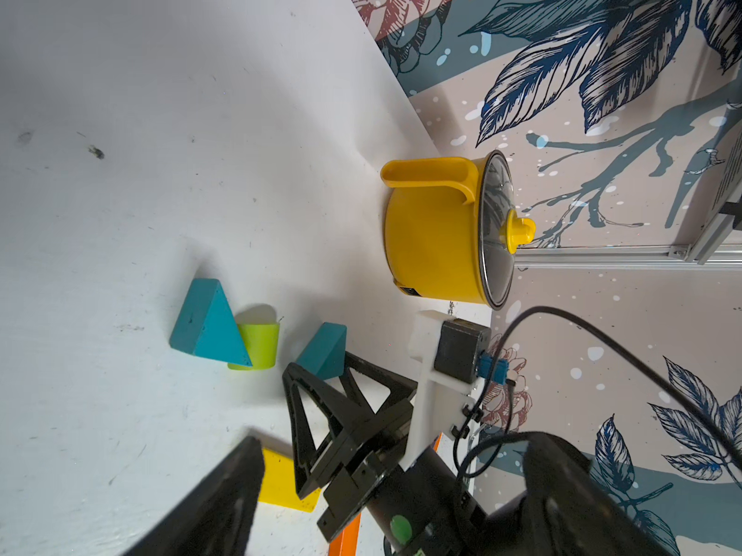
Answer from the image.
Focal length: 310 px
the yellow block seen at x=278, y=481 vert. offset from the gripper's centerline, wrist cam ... down by 15.2 cm
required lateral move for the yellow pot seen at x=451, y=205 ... right
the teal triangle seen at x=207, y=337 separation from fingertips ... 13.4 cm
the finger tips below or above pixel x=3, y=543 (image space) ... above
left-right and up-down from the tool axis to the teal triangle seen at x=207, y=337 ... left by 10.5 cm; down by 2.3 cm
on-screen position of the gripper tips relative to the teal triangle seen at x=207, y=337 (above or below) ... below
